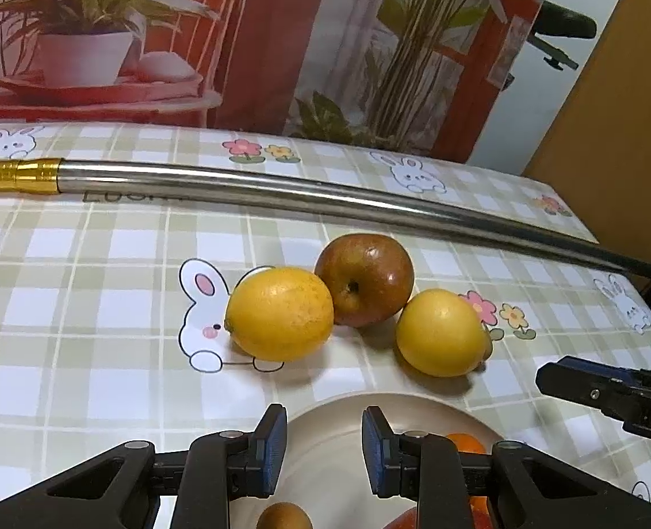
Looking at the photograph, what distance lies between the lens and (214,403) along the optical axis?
227mm

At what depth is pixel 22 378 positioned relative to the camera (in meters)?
0.194

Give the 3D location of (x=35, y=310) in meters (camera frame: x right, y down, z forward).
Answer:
(-0.186, 0.025, 0.229)

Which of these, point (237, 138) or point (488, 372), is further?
point (237, 138)

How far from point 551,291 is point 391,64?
18.02 inches

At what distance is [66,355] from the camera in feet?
0.710

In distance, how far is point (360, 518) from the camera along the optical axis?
19.4 cm

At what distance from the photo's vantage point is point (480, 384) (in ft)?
0.969

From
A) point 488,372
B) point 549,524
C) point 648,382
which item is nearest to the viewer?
point 549,524

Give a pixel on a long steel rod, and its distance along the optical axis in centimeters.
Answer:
(306,195), 36.8 centimeters

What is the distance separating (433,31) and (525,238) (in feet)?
1.343

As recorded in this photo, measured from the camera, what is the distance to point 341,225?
1.271 ft

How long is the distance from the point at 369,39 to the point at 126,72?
14.81 inches

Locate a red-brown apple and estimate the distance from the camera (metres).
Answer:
[364,278], 0.267 metres

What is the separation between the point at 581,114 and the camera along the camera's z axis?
59.8 cm

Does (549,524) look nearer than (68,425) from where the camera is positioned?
Yes

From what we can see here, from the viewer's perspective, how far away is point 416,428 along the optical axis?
23.5 cm

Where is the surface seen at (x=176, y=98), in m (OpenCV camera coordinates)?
(-0.226, -0.260, 0.600)

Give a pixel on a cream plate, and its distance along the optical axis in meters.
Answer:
[330, 443], 0.218 meters

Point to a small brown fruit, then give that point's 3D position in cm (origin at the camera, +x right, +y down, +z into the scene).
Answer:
(283, 520), at (-1.8, 11.0, 16.2)

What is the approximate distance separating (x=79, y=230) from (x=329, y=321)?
205mm
